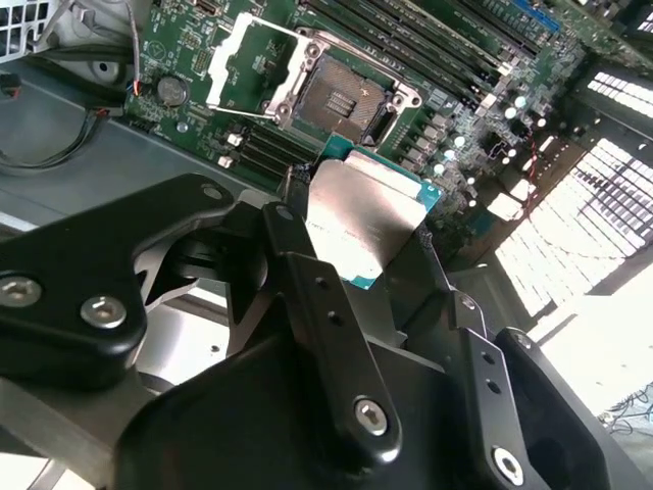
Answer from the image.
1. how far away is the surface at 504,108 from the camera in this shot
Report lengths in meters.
Depth: 0.30 m.
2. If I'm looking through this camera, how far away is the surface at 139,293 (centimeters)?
7 cm, roughly.
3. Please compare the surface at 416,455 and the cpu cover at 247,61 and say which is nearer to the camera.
The surface at 416,455.
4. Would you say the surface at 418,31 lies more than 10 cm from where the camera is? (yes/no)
yes
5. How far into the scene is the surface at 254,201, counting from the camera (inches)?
Its depth is about 5 in.
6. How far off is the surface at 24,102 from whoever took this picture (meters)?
Depth: 0.27 m.
